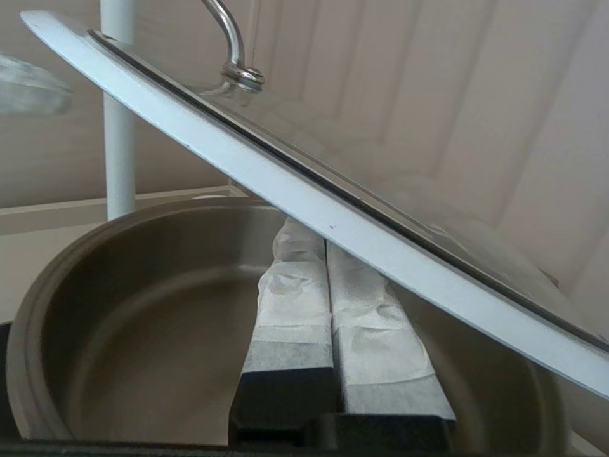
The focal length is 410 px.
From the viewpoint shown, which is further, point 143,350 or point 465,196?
point 465,196

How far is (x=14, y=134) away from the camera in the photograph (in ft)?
1.564

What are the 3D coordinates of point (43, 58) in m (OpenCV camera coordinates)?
(-0.310, -0.201, 0.467)

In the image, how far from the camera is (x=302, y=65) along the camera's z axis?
57.6 cm

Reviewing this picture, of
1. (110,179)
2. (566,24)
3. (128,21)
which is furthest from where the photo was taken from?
(110,179)

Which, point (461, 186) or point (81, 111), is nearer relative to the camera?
point (461, 186)

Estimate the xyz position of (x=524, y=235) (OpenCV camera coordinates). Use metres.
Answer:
(0.196, 0.007, 0.368)

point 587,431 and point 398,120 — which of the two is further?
point 398,120

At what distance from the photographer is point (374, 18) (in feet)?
1.543

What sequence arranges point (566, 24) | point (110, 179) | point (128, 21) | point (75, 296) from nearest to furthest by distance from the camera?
point (75, 296) < point (566, 24) < point (128, 21) < point (110, 179)

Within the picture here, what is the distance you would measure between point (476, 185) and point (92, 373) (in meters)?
0.362

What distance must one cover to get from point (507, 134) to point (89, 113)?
1.616ft

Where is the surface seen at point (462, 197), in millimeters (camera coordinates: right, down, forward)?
(157, -31, 410)

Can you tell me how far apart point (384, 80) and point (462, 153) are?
0.133m

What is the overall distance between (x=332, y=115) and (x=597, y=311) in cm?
36.2

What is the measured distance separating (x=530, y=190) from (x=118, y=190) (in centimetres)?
43.2

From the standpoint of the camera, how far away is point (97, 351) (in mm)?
278

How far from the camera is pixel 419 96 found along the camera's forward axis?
0.436 metres

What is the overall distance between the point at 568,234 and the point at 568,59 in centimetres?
14.0

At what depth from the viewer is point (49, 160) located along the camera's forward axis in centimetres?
51.1

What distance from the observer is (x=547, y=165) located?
347 millimetres

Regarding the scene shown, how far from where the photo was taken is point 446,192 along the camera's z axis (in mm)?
423

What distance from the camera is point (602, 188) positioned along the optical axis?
0.319 meters
